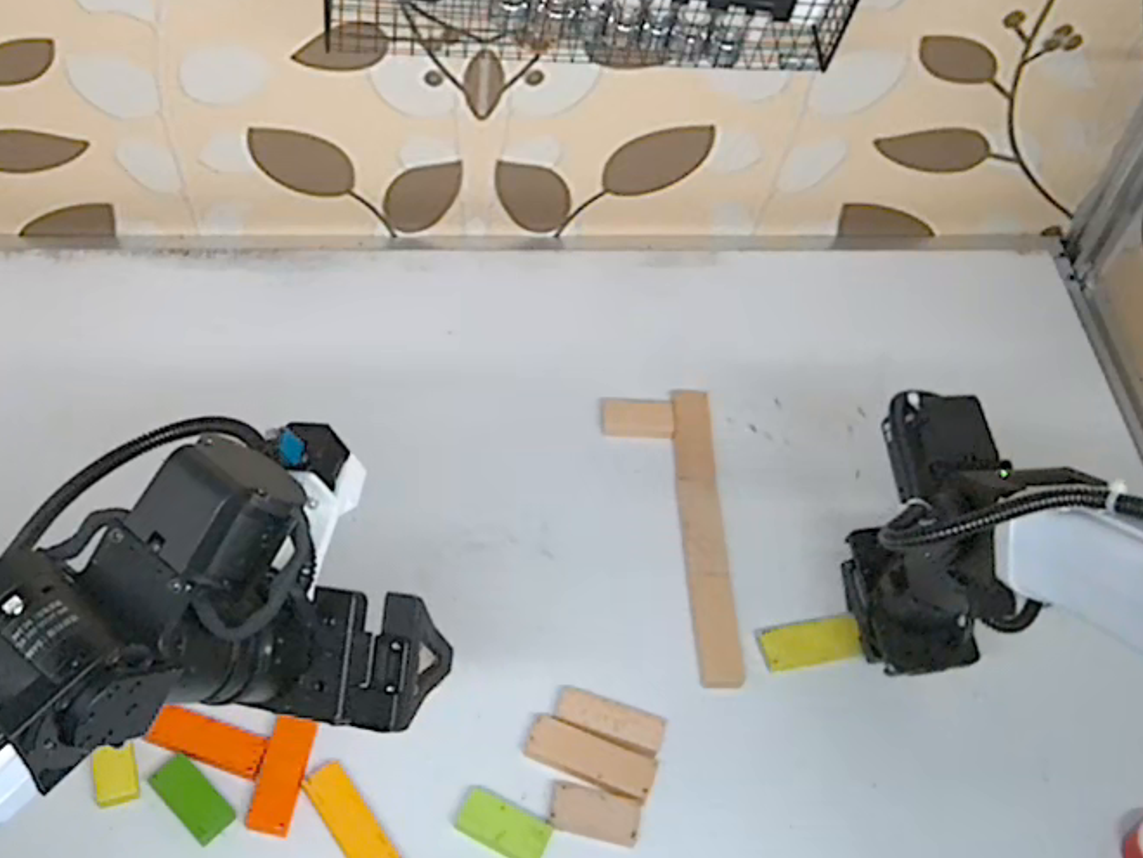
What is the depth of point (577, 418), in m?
1.094
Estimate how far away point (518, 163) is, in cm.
119.4
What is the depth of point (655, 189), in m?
1.213
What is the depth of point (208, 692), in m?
0.583
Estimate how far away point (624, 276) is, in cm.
120.7
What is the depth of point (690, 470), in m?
1.055
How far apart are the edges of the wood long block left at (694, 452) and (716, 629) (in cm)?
15.4
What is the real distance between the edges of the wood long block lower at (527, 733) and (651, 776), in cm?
9.2
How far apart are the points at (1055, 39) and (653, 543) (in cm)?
55.4
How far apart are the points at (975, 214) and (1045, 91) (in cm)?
15.1
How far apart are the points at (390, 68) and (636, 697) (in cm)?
56.3
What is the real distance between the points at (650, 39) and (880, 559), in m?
0.399
